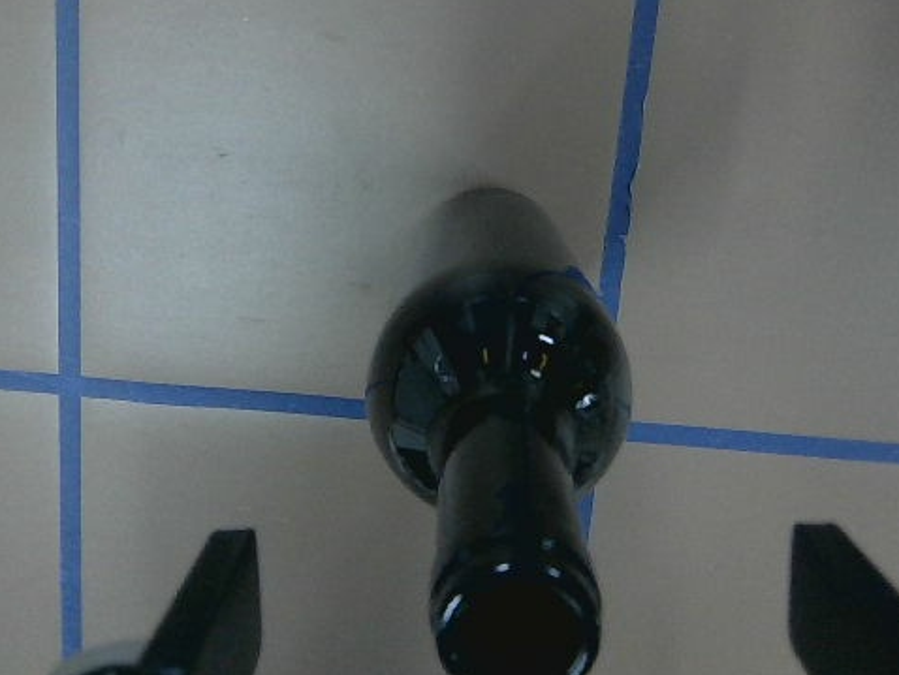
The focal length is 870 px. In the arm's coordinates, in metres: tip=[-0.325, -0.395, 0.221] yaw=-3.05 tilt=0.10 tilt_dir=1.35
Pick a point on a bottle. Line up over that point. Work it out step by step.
Bottle: pixel (497, 392)
Spot straight below the gripper: (518, 546)
Gap right in the picture ≈ -0.003 m
Gap up in the picture ≈ 0.010 m
Picture right, in the arm's axes = (cos(yaw), sin(yaw)) = (cos(-3.05), sin(-3.05)) = (-0.996, -0.091)
Picture up, in the arm's axes = (-sin(yaw), cos(yaw)) = (0.091, -0.996)
Move = gap right * picture right + gap up * picture up = -0.003 * (-0.996, -0.091) + 0.010 * (0.091, -0.996) = (0.004, -0.010) m
Target = tip + move = (-0.325, -0.395) + (0.004, -0.010) = (-0.321, -0.405) m
Distance to move = sqrt(0.004^2 + (-0.010)^2) = 0.011 m
Lined up to begin with (within 0.02 m)? 0.011 < 0.02, so yes
